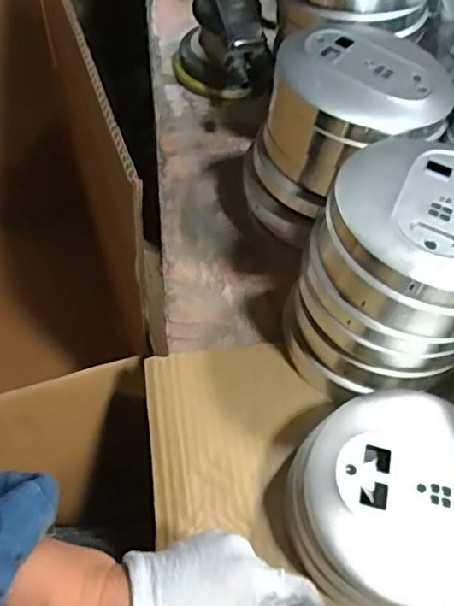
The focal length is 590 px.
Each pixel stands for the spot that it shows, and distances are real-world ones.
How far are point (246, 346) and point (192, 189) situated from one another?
0.184 m

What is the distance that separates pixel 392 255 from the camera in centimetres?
34.7

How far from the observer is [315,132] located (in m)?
0.458

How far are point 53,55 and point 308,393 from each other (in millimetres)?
560

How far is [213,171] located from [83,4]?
87.7 cm

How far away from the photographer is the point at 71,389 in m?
0.551

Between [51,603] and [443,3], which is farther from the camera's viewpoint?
[443,3]

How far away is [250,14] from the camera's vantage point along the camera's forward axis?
593 millimetres

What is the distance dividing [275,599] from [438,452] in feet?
0.499

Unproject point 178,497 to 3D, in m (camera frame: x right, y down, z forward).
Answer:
(-0.035, 0.139, 0.419)

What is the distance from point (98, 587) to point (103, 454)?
0.992ft

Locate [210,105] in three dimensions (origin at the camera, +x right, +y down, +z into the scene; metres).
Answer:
(-0.018, -0.212, 0.643)

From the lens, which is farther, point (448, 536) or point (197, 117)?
point (197, 117)

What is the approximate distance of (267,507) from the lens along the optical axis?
16.21 inches

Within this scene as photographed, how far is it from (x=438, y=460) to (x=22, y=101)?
745 mm

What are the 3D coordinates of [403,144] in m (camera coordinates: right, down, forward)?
(0.123, -0.110, 0.420)

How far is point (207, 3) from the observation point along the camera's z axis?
1.965 ft

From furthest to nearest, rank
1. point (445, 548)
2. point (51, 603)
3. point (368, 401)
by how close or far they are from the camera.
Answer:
point (368, 401) > point (445, 548) > point (51, 603)

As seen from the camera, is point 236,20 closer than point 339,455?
No

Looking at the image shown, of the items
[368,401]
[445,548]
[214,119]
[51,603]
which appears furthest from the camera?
[214,119]

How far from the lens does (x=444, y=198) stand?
1.238 ft

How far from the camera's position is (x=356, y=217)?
363 millimetres

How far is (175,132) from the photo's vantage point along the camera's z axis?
2.037 feet
